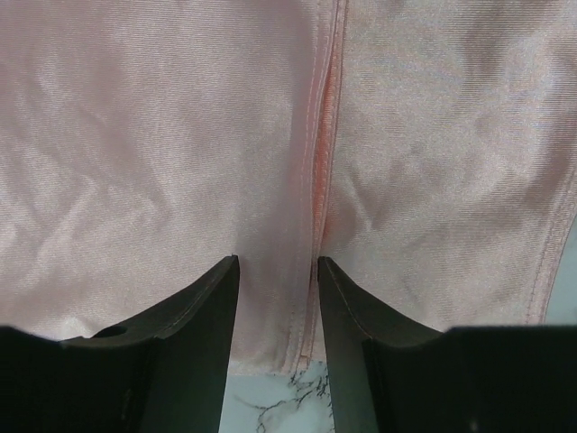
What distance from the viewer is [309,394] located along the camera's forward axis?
18.5 centimetres

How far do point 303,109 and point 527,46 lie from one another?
0.080 m

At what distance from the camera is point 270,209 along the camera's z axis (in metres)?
0.151

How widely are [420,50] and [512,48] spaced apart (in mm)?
31

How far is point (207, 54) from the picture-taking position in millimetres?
134

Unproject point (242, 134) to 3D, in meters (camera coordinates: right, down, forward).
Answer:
(-0.019, -0.035, 0.142)

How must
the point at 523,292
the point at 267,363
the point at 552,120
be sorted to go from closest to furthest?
the point at 552,120
the point at 523,292
the point at 267,363

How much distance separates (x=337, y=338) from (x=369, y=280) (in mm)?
78

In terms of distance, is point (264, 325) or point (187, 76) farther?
point (264, 325)

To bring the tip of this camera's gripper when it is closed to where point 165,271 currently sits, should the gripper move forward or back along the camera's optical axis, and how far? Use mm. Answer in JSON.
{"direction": "forward", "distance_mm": 19}

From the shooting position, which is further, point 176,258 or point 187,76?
point 176,258

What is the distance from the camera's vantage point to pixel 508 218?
0.461 feet

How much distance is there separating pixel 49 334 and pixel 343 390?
18.5 cm

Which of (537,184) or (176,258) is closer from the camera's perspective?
(537,184)

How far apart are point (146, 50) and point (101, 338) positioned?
114mm

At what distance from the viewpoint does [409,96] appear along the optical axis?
0.130 meters

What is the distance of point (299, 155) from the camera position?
142mm

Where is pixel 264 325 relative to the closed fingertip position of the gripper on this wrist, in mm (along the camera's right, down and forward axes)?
(-6, 31, 20)

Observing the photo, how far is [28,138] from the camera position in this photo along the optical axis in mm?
156

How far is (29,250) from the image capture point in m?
0.176

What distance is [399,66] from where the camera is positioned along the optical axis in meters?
0.127

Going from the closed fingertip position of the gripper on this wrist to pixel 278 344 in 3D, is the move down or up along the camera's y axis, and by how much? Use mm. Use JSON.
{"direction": "down", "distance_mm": 41}

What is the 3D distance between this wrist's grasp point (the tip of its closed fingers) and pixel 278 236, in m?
0.013

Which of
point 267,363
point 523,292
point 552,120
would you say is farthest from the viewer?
point 267,363

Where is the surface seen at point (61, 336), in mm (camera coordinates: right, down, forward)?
(-124, 63, 189)

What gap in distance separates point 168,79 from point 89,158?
5.2cm

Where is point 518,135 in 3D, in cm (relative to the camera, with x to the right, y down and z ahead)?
(8.5, -3.2, 13.0)
